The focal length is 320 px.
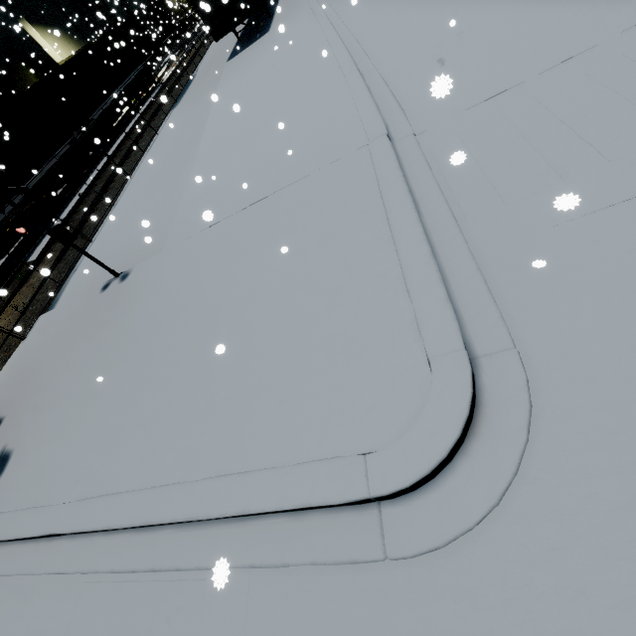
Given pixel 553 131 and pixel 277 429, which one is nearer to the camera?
pixel 277 429

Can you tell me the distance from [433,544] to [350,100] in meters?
7.78

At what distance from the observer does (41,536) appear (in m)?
4.21

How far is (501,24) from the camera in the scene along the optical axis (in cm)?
611

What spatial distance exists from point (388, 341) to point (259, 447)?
171 cm

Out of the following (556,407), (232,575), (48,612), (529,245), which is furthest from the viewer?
(48,612)

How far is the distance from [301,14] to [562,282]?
17848mm

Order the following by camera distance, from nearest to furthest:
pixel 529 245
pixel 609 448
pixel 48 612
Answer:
pixel 609 448, pixel 529 245, pixel 48 612

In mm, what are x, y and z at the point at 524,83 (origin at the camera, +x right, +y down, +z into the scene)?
(3146, -3570, 4852)

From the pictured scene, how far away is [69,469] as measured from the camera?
458 cm

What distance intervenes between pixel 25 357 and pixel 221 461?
753 cm

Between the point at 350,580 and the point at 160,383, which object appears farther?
the point at 160,383

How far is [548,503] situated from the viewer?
88.2 inches

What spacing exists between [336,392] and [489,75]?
600cm

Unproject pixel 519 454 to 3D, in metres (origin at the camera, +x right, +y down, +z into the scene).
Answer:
(1.53, 1.04, 2.41)

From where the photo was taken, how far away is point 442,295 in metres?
3.20

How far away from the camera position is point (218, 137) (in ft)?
33.1

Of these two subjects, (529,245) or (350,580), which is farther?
(529,245)

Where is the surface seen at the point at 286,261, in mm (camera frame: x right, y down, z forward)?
(-472, -847, 4797)

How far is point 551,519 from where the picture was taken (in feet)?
7.19

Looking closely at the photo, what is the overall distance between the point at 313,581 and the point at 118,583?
2.44m

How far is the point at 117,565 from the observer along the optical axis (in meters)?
3.55

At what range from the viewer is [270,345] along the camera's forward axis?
4.00 m
